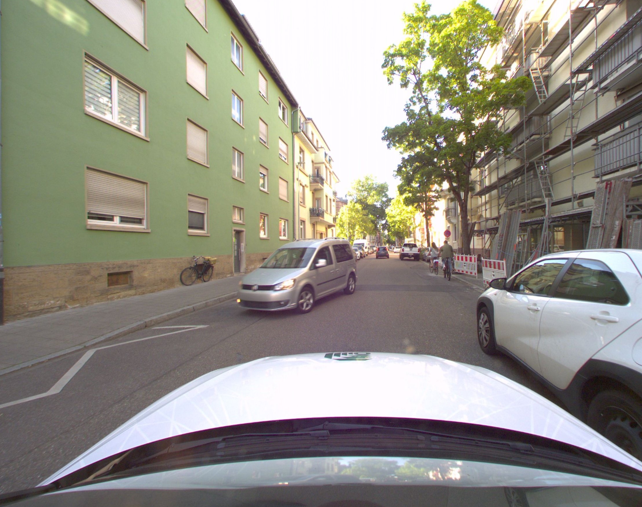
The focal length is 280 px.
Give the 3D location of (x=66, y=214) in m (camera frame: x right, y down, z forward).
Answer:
(-6.19, -0.95, 7.44)

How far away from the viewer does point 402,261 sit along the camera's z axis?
84.7ft

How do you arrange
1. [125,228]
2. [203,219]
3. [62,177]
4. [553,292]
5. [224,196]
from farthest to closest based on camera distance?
[224,196] → [203,219] → [125,228] → [62,177] → [553,292]

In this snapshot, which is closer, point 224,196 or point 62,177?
point 62,177

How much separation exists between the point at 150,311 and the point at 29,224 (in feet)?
10.00

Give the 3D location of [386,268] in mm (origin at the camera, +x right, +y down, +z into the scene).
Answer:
(4411, 1009, 18437)

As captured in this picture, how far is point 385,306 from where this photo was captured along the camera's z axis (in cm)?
705

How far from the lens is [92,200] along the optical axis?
814 centimetres

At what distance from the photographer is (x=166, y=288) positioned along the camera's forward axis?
1044 cm

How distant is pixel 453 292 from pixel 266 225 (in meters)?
13.2

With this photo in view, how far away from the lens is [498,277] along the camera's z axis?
3338 millimetres

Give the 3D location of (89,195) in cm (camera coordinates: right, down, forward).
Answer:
(-615, -154, 805)

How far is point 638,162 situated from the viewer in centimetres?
746

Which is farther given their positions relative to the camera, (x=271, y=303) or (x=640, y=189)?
(x=640, y=189)

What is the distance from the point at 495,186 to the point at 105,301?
19.3 meters

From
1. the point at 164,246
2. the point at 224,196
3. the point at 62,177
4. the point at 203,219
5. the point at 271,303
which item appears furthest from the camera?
the point at 224,196

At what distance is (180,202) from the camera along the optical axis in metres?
11.1

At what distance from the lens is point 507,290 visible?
3271mm

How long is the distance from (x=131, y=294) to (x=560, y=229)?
1637 cm

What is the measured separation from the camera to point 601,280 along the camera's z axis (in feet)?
6.06

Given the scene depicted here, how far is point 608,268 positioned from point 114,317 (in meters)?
8.48

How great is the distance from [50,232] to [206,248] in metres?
5.68

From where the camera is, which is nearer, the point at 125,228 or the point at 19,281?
the point at 19,281
